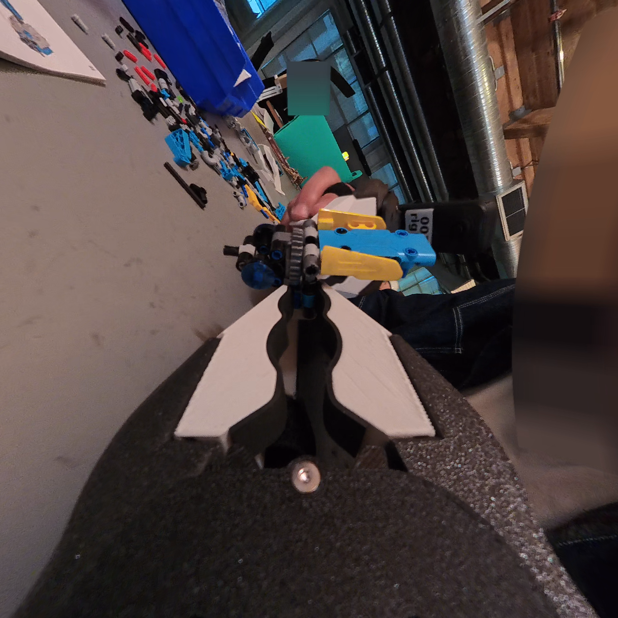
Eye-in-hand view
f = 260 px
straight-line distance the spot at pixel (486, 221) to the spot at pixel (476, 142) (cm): 406.2
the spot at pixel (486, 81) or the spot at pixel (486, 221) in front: spot at pixel (486, 221)
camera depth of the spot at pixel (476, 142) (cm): 319.2
